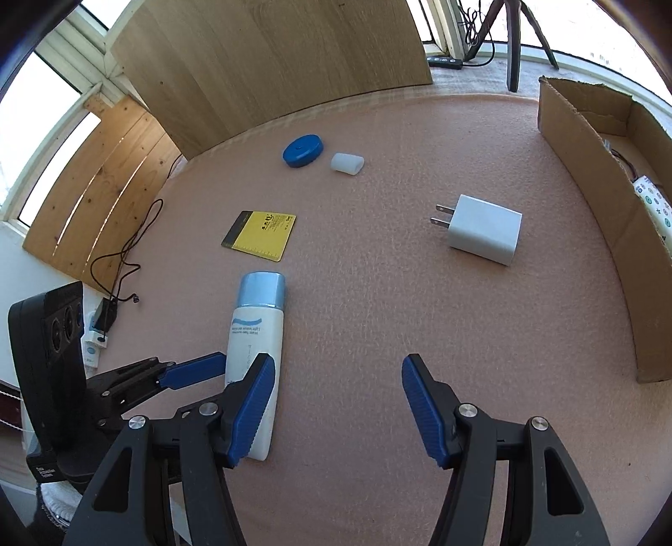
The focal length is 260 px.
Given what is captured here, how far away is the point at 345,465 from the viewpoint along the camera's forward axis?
5.54 inches

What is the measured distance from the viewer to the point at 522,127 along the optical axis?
0.17 metres

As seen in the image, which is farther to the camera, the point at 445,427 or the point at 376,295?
the point at 376,295

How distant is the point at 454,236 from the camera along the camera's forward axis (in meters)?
0.15

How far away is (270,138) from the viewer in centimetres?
33.0

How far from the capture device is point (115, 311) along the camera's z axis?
1.215ft

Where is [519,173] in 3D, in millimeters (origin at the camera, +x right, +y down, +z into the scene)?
(151, -97, 160)

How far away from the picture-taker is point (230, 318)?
0.23m

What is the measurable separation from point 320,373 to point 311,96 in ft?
1.25

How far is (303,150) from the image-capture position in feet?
0.85

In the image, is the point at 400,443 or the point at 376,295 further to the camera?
the point at 376,295

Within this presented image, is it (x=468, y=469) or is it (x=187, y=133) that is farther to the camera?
(x=187, y=133)

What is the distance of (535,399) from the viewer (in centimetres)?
10.9

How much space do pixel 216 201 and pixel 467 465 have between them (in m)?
0.38

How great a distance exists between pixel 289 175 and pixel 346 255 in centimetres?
13.7

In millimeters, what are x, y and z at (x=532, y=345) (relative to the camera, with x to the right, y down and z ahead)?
(117, 33, 122)

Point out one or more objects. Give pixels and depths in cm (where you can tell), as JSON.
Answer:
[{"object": "white plug charger", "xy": [482, 228], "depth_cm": 13.8}, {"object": "open cardboard box", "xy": [596, 176]}, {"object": "wooden board", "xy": [273, 62]}, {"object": "blue round lid", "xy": [302, 150], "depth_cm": 25.9}, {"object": "yellow card", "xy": [262, 235], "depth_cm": 24.6}]

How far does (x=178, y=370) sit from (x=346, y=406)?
4.74 inches
